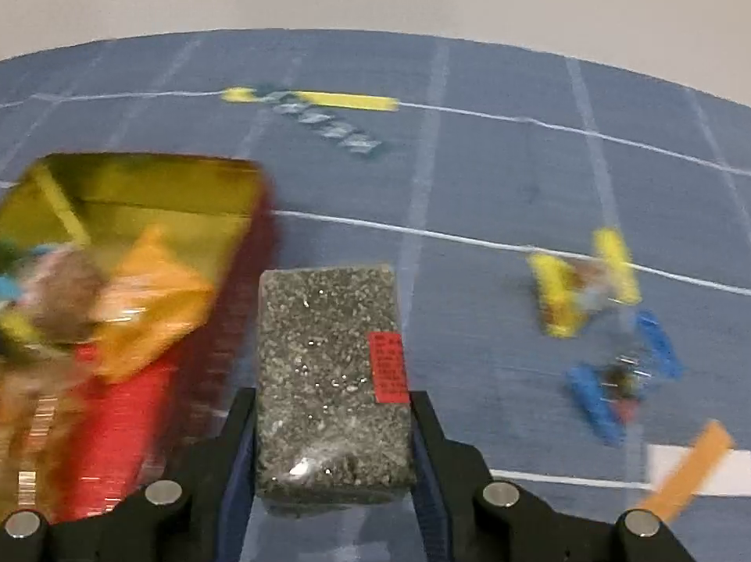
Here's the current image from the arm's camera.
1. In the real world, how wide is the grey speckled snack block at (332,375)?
The grey speckled snack block at (332,375) has a width of 3.3 centimetres.
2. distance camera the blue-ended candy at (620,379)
The image puts the blue-ended candy at (620,379) at a depth of 18.5 centimetres.
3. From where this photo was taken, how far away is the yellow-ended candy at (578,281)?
Along the camera's viewing axis, the yellow-ended candy at (578,281) is 21.1 centimetres out.
